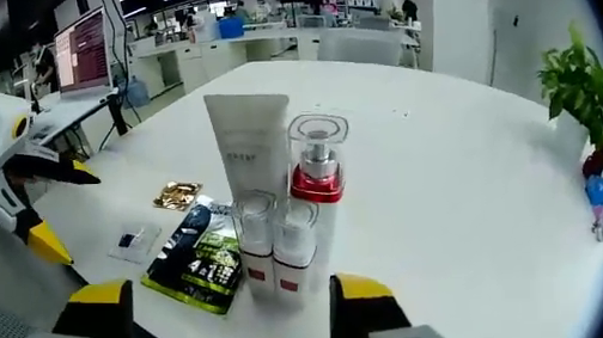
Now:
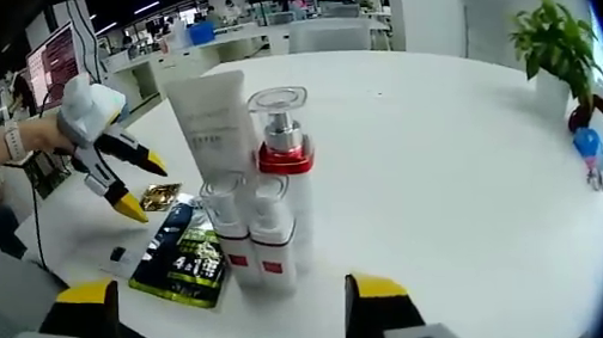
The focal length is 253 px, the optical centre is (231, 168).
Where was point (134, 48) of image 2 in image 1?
[161, 35]
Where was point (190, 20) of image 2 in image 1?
[220, 13]
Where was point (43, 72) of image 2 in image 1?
[70, 53]
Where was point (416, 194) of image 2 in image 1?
[430, 224]
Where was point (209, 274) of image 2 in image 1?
[223, 280]
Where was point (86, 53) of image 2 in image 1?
[115, 35]
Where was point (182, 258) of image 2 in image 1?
[197, 262]
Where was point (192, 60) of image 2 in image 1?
[218, 53]
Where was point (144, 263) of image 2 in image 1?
[158, 261]
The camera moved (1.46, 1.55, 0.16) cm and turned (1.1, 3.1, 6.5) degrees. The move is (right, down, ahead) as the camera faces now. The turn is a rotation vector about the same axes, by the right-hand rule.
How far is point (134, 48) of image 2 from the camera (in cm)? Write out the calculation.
Match in image 1: (161, 35)
Lens distortion: too large to triangulate
Depth ≈ 343.7 cm
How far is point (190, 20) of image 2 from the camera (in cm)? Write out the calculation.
Match in image 1: (220, 13)
Lens distortion: too large to triangulate
Depth ≈ 502.4 cm
